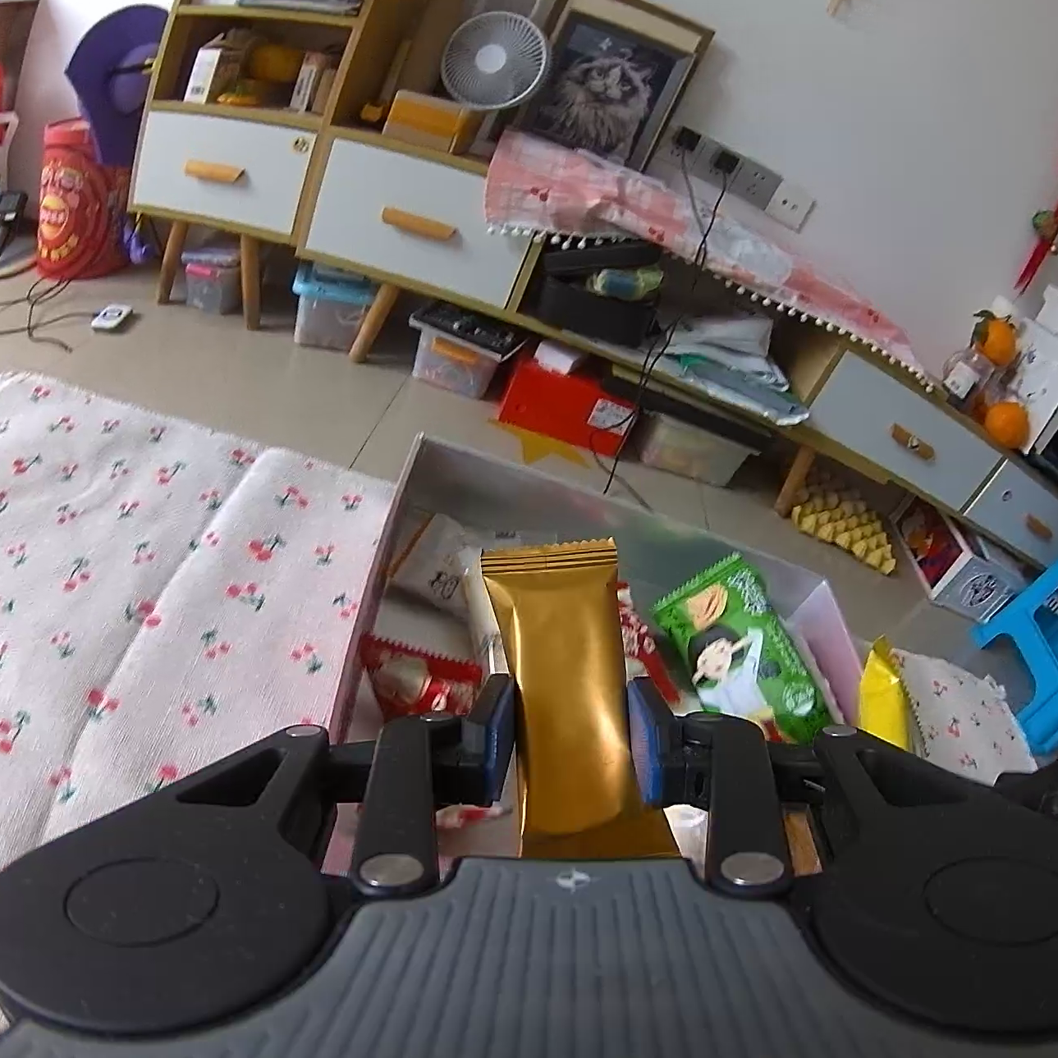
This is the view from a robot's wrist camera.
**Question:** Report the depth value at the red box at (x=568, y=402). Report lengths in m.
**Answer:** ~1.011 m

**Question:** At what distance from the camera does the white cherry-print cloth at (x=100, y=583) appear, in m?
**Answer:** ~0.199 m

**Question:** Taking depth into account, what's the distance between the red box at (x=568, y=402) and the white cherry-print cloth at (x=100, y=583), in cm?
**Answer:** ~87.5 cm

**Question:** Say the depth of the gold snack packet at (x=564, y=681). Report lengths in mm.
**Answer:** ~148 mm

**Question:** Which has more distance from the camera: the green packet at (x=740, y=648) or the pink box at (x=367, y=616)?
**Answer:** The green packet

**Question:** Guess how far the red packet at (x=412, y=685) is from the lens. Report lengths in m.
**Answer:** ~0.198 m

